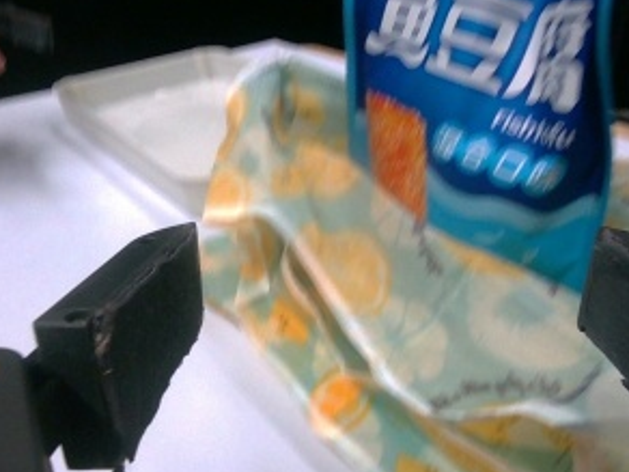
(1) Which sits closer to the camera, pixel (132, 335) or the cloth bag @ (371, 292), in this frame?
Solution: Pixel (132, 335), I think.
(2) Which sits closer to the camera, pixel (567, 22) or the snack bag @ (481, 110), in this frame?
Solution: Pixel (567, 22), I think.
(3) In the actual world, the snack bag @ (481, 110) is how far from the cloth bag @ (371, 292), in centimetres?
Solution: Just about 9.0 cm.
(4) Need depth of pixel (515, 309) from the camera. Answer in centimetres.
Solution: Estimated at 17.4 cm.
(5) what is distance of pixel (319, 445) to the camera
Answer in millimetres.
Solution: Looks like 198 mm.
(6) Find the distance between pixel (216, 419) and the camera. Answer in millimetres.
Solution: Depth: 212 mm.
